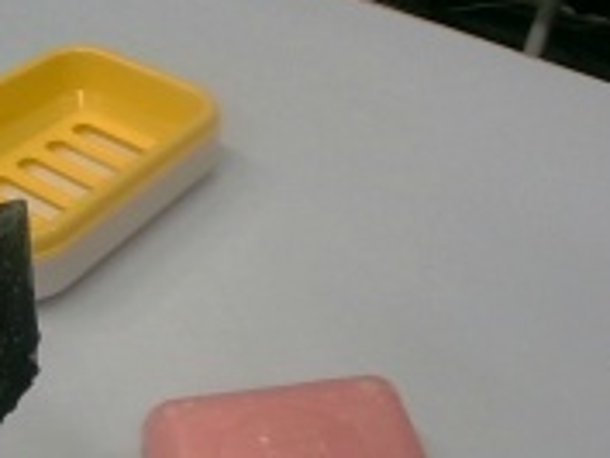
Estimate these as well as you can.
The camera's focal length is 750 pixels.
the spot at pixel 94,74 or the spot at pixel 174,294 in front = The spot at pixel 174,294
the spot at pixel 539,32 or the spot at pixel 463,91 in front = The spot at pixel 463,91
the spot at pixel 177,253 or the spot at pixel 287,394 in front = The spot at pixel 287,394
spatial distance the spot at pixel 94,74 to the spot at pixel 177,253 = 10 centimetres
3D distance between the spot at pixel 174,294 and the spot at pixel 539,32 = 166 centimetres
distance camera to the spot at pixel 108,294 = 28 centimetres
